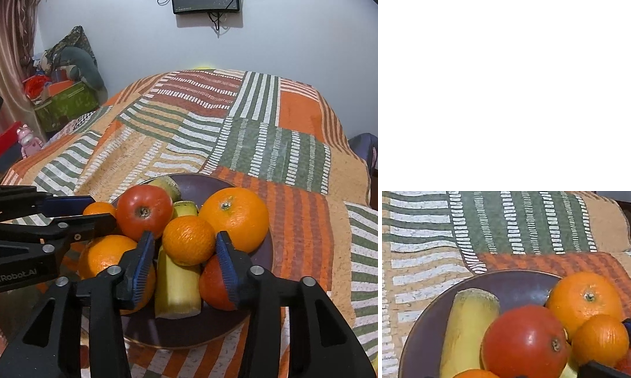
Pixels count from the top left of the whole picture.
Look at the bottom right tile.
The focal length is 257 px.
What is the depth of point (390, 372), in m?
0.17
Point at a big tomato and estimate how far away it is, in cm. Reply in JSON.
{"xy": [525, 346], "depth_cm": 12.5}
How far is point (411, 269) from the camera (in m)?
0.24
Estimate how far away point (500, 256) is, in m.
0.29
